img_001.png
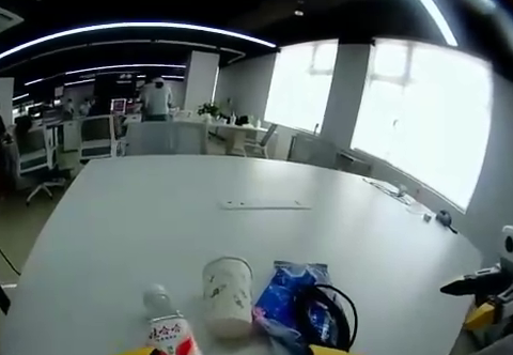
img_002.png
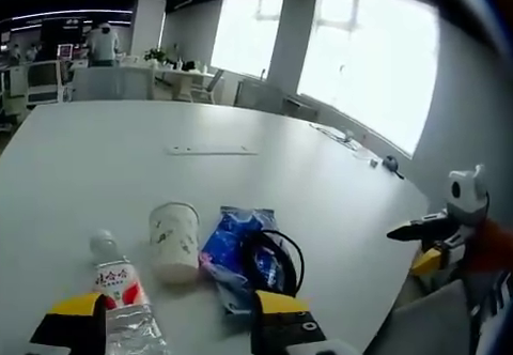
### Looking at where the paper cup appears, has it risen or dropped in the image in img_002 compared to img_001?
risen

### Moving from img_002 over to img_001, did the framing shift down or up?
up

